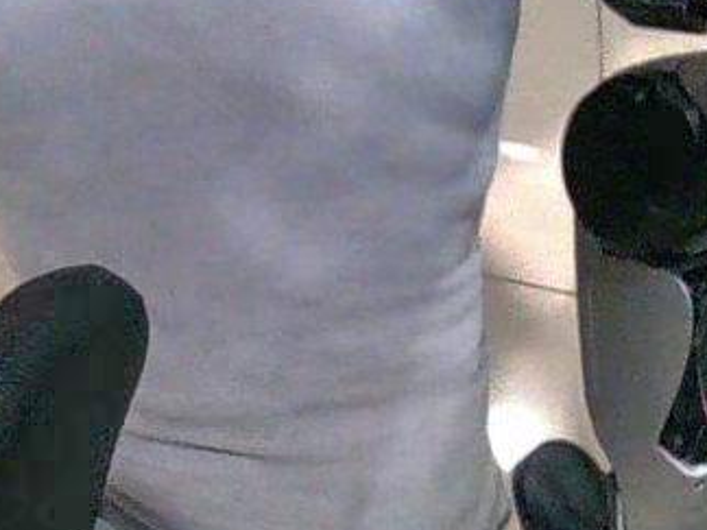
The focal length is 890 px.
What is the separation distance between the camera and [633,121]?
38.2 cm

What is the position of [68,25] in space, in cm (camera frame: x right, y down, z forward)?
(-9.8, -8.3, 30.4)

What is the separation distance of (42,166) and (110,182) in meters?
0.03

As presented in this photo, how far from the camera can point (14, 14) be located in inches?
12.02

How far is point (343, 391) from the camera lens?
40.9 cm

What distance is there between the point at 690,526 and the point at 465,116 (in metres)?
0.29

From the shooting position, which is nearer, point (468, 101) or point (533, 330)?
point (468, 101)

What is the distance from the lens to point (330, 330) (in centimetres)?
38.4

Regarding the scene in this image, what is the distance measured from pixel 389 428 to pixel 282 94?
18.7 cm

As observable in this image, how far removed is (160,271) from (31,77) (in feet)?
0.30

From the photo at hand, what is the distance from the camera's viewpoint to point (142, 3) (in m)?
0.30

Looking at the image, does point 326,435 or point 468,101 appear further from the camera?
point 326,435

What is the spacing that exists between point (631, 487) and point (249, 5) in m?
0.36

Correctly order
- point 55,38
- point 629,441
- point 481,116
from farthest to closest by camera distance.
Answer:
1. point 629,441
2. point 481,116
3. point 55,38

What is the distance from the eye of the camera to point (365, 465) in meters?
0.45

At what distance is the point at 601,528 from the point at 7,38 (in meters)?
0.46

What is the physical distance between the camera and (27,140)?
333mm

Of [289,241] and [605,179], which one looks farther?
[605,179]

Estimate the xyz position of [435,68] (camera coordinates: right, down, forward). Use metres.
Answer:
(0.030, -0.072, 0.325)

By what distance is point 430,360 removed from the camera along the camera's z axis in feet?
1.35

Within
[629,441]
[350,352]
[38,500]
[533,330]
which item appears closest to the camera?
[38,500]

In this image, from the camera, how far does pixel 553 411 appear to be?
636 mm

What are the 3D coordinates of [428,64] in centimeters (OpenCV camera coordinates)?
(2.8, -7.3, 32.4)
